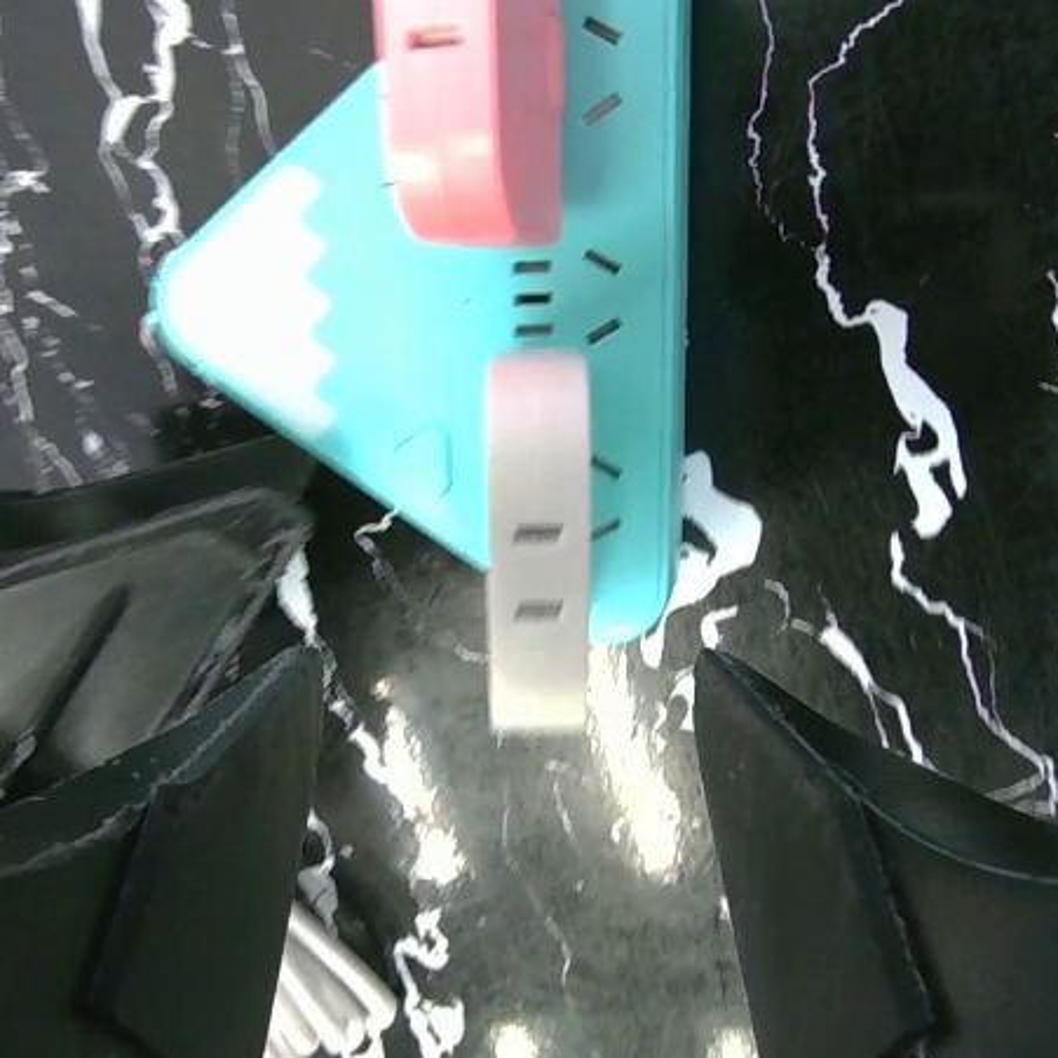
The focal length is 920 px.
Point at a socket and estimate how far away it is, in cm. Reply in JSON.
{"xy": [437, 308], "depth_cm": 19.7}
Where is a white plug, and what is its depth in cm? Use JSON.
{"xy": [538, 543], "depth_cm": 14.9}
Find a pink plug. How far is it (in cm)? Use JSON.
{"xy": [475, 111], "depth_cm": 12.7}
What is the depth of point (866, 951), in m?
0.077
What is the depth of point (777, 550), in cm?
21.9
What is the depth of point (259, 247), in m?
0.198
